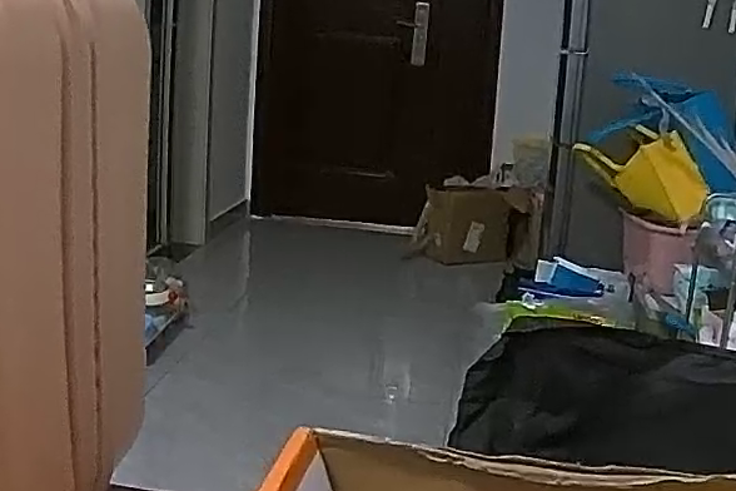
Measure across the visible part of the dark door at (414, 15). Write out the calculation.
Actual span: about 117.0 cm
Endpoints: (261, 8), (499, 20)
Span in pixels = sqrt((499 - 261)^2 + (20 - 8)^2) = 238 px
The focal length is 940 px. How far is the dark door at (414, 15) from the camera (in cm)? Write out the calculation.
Distance = focal length * actual span / span in pixels = 940 * 117.0 / 238 = 462.1 cm
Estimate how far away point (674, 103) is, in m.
2.278
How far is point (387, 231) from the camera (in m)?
4.492
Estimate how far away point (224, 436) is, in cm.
226.6
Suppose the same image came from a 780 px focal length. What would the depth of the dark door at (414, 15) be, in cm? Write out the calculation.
Distance = focal length * actual span / span in pixels = 780 * 117.0 / 238 = 383.4 cm
